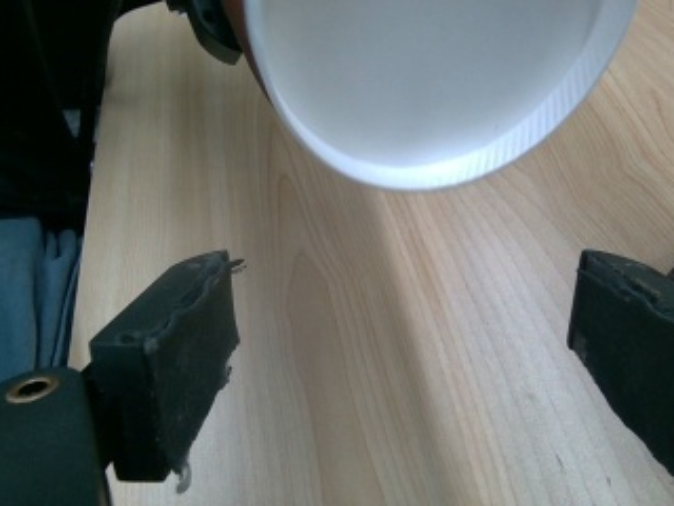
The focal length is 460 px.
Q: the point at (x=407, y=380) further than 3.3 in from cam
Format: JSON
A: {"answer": true}
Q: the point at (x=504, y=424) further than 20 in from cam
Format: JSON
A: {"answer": false}
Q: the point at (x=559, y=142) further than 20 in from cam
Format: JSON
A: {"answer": false}
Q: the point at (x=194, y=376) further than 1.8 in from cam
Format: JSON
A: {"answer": true}
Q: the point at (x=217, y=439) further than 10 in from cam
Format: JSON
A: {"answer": false}
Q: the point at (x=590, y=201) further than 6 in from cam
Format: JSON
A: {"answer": true}
